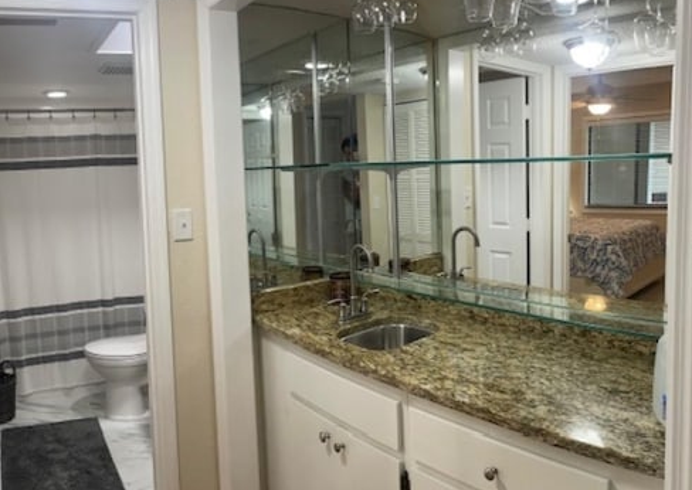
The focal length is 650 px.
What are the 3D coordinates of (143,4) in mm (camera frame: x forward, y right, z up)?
(2195, -692, 822)

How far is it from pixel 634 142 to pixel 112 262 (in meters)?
3.60

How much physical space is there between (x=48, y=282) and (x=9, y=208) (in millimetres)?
560

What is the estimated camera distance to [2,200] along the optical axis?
4243 millimetres

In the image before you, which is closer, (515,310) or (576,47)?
(515,310)

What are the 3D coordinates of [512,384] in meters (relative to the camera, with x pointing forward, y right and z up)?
(1.69, 0.43, -0.36)

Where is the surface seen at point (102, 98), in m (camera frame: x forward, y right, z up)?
(4.33, -1.65, 0.99)

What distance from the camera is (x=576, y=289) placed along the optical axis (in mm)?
2233

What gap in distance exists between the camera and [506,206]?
8.53ft

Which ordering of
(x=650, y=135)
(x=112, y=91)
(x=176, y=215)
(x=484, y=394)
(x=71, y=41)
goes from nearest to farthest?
(x=484, y=394) < (x=650, y=135) < (x=176, y=215) < (x=71, y=41) < (x=112, y=91)

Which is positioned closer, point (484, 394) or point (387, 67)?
point (484, 394)

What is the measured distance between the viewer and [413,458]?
1787 millimetres

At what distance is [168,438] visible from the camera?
238 centimetres

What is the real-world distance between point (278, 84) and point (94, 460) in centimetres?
217

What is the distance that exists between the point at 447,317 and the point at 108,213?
2961mm

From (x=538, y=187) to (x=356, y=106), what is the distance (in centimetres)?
117

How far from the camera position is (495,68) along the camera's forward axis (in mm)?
2770

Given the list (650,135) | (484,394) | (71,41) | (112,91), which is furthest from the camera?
(112,91)

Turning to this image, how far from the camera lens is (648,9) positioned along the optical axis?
2167 mm

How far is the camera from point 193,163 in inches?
92.4

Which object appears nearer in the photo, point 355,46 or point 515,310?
point 515,310

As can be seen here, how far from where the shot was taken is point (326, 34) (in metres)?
3.22

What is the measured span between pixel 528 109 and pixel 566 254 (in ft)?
2.05
